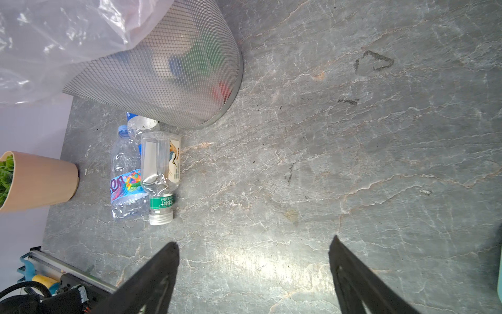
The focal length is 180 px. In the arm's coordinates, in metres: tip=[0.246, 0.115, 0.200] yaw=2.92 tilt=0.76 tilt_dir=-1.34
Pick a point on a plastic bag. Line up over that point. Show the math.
Plastic bag: at (55, 34)
Where the gripper would land: (300, 212)
Offset right in the image ≈ -0.120 m
Offset up in the image ≈ 0.127 m
Image right, in the arm's axes = (cos(yaw), sin(yaw)) = (cos(2.92), sin(2.92)) = (-0.976, 0.220)
Image up, in the arm's axes = (-sin(yaw), cos(yaw)) = (-0.220, -0.976)
Move = offset right × image right + offset up × image up = -0.120 × (-0.976, 0.220) + 0.127 × (-0.220, -0.976) = (0.089, -0.150) m
New position = tip + move = (0.246, 0.115) + (0.089, -0.150) = (0.335, -0.035) m
Distance to move = √(0.089² + (-0.150)²) = 0.174 m
Already lined up (within 0.02 m)? 0.174 ≥ 0.02, so no
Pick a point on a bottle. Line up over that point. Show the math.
Bottle: at (127, 194)
Where the gripper would land: (300, 212)
Offset right in the image ≈ -0.324 m
Offset up in the image ≈ 0.025 m
Image right, in the arm's axes = (cos(yaw), sin(yaw)) = (cos(2.92), sin(2.92)) = (-0.976, 0.220)
Image up, in the arm's axes = (-sin(yaw), cos(yaw)) = (-0.220, -0.976)
Move = offset right × image right + offset up × image up = -0.324 × (-0.976, 0.220) + 0.025 × (-0.220, -0.976) = (0.311, -0.096) m
New position = tip + move = (0.246, 0.115) + (0.311, -0.096) = (0.557, 0.019) m
Distance to move = √(0.311² + (-0.096)²) = 0.325 m
Already lined up (within 0.02 m)? 0.325 ≥ 0.02, so no
